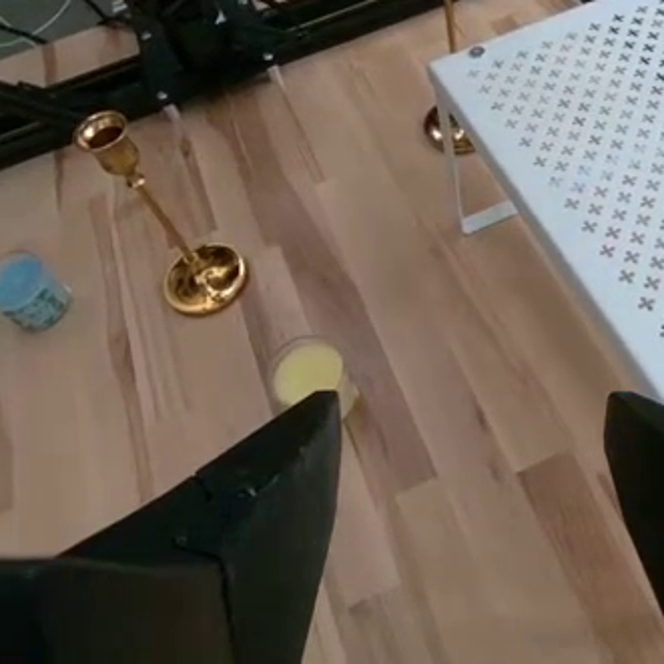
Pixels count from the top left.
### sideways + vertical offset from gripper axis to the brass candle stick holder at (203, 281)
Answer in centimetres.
It's 18.1 cm to the left and 10.4 cm down in the gripper's frame.

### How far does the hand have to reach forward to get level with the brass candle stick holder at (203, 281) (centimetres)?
38.4 cm.

